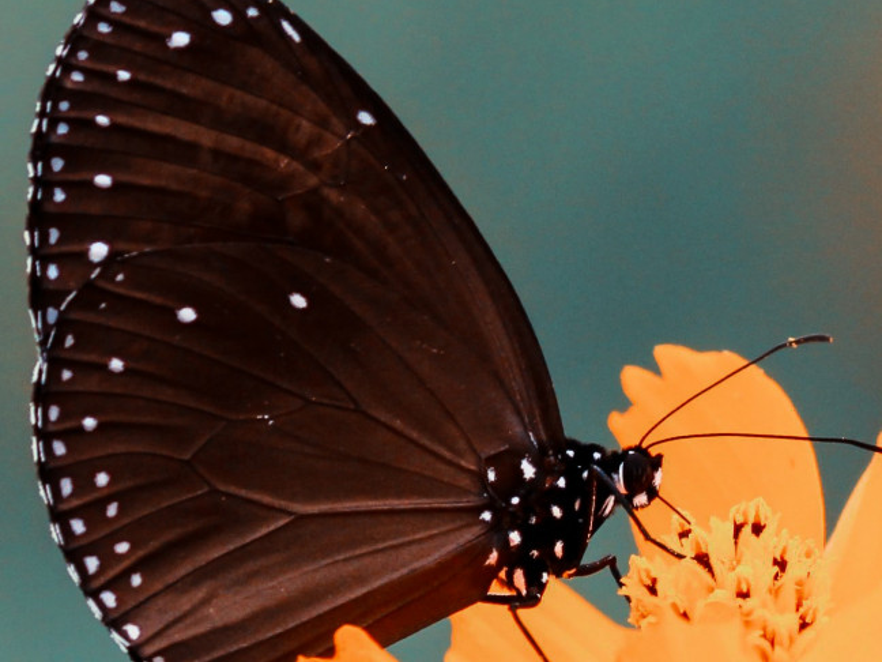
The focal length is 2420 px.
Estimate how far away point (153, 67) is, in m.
0.157
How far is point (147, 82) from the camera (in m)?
0.157
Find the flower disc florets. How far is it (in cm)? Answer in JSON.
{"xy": [735, 576], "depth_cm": 14.6}
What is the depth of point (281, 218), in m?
0.160
